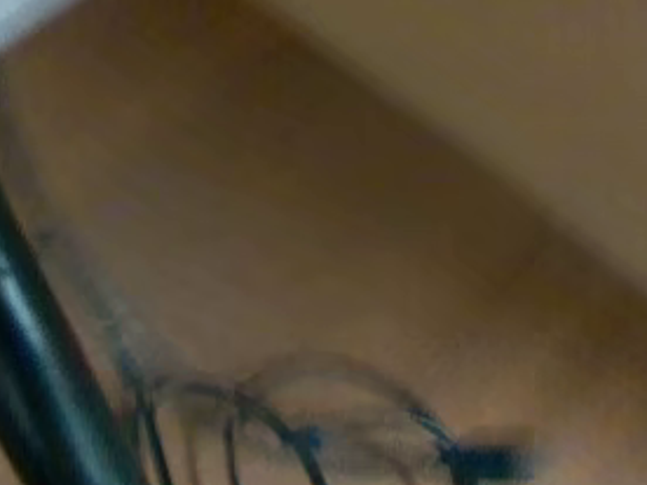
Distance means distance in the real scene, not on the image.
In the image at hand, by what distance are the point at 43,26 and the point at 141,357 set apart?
0.286m

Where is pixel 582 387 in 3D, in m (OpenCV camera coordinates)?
(0.163, 0.093, 0.502)

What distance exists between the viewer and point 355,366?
48.6 cm

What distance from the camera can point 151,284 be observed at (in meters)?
0.493

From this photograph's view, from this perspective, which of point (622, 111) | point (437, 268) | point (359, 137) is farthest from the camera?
point (359, 137)

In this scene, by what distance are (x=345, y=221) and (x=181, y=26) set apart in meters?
0.210

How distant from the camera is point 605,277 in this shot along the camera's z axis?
54.3cm

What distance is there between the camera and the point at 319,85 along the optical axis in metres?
0.590

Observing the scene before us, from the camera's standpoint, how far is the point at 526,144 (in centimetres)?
54.9

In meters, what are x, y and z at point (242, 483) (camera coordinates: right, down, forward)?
(-0.048, 0.143, 0.440)

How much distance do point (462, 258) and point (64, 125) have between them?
0.298m

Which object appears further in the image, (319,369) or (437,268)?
(437,268)

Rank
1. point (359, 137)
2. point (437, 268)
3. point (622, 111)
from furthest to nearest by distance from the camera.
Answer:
point (359, 137) > point (437, 268) > point (622, 111)

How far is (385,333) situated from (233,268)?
0.109 meters

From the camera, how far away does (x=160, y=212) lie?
51.9 centimetres

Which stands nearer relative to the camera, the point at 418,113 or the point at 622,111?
the point at 622,111

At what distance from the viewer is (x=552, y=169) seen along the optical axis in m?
0.548

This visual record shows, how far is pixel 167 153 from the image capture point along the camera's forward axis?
54.3 centimetres

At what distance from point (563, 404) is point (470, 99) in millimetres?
216

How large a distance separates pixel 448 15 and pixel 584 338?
23.0 centimetres

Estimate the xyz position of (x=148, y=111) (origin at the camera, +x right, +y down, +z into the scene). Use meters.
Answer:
(-0.130, -0.097, 0.558)

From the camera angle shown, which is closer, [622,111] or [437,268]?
[622,111]

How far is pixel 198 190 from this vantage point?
0.532 m
